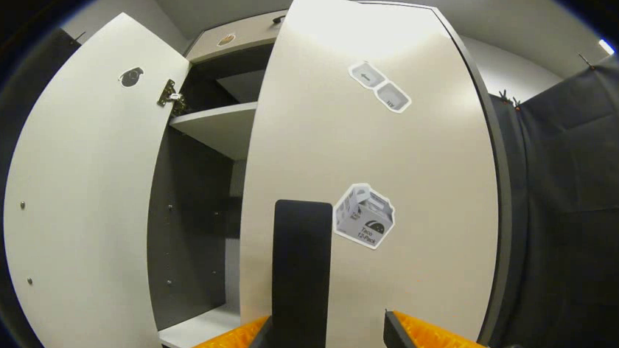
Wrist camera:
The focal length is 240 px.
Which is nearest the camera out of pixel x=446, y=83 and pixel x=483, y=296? pixel x=483, y=296
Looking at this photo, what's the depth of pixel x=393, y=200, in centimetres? 18.5
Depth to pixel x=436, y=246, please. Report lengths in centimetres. 17.1
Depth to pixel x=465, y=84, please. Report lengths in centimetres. 22.1
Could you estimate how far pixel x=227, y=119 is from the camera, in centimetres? 37.6
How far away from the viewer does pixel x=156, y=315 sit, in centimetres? 28.4
